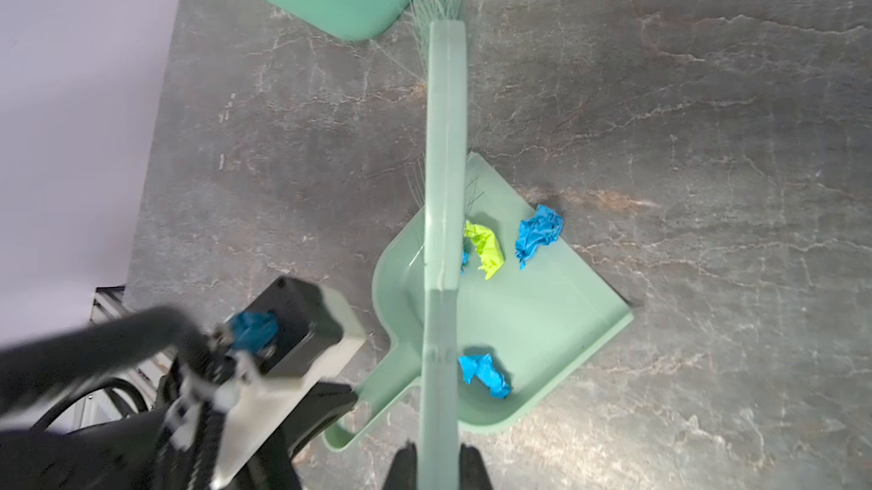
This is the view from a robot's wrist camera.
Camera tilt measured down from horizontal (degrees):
59
